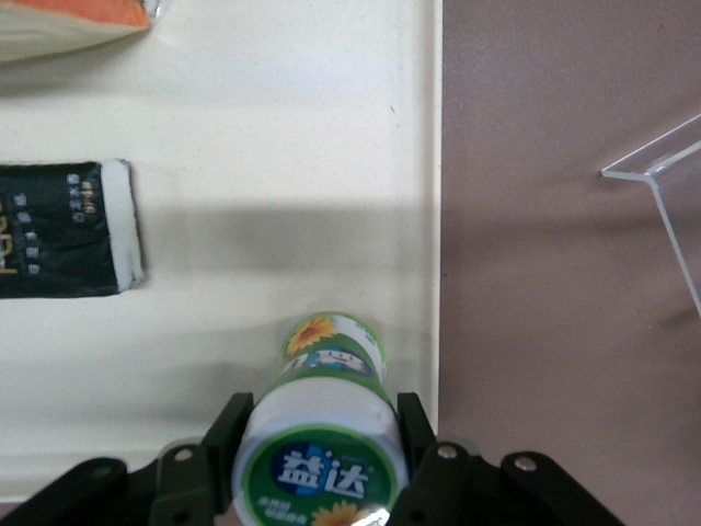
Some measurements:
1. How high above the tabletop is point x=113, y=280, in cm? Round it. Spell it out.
three centimetres
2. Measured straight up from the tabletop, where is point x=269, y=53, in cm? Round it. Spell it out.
zero centimetres
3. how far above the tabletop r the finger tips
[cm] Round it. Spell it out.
five centimetres
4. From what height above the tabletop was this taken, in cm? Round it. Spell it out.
nineteen centimetres
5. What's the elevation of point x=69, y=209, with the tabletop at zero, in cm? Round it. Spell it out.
three centimetres
